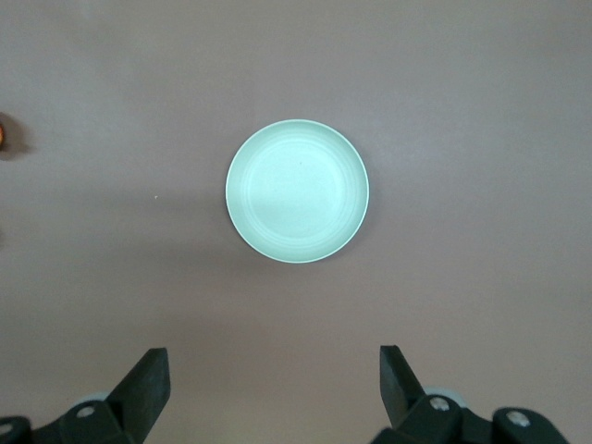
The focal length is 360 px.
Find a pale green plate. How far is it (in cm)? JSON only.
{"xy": [297, 180], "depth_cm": 57.9}
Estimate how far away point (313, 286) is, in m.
0.605
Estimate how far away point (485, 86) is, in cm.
55.0
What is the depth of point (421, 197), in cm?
57.7
